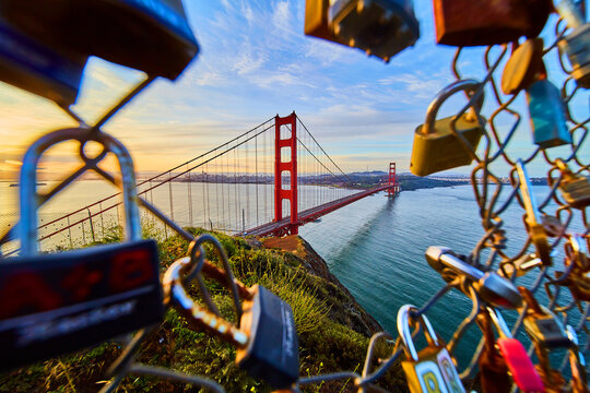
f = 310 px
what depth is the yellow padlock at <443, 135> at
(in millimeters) 176
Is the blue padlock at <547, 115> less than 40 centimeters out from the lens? yes
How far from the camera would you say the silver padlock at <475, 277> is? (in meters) 0.171
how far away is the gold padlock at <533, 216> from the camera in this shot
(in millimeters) 196
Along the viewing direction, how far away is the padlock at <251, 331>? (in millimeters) 128
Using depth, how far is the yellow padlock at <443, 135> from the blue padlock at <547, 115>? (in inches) 2.5
